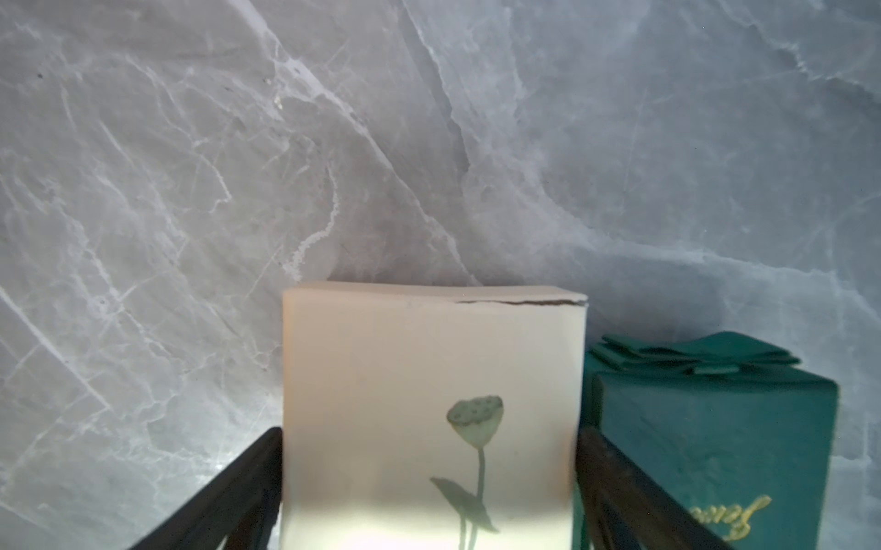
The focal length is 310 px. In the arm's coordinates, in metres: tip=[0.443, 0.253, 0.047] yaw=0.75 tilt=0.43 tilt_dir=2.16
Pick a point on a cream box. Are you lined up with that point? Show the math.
Cream box: at (429, 357)
Spot straight below the gripper: (433, 444)
Offset right in the image ≈ -0.002 m
Offset up in the image ≈ 0.028 m
Image right, in the arm's axes = (cos(yaw), sin(yaw)) = (cos(0.75), sin(0.75)) = (0.732, 0.682)
Image up, in the arm's axes = (-sin(yaw), cos(yaw)) = (-0.682, 0.732)
Move = offset right * image right + offset up * image up = -0.002 * (0.732, 0.682) + 0.028 * (-0.682, 0.732) = (-0.021, 0.019) m
Target = tip + move = (0.443, 0.253) + (-0.021, 0.019) = (0.422, 0.272) m
Length of the move = sqrt((-0.021)^2 + 0.019^2) = 0.028 m
Lined up (within 0.02 m)? 0.028 >= 0.02, so no
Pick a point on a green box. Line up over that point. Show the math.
Green box: at (715, 428)
Spot straight below the gripper: (433, 444)
Offset right in the image ≈ 0.088 m
Offset up in the image ≈ 0.004 m
Image right, in the arm's axes = (cos(yaw), sin(yaw)) = (cos(0.75), sin(0.75)) = (0.732, 0.682)
Image up, in the arm's axes = (-sin(yaw), cos(yaw)) = (-0.682, 0.732)
Move = offset right * image right + offset up * image up = 0.088 * (0.732, 0.682) + 0.004 * (-0.682, 0.732) = (0.062, 0.063) m
Target = tip + move = (0.443, 0.253) + (0.062, 0.063) = (0.505, 0.316) m
Length of the move = sqrt(0.062^2 + 0.063^2) = 0.088 m
Already lined up (within 0.02 m)? 0.088 >= 0.02, so no
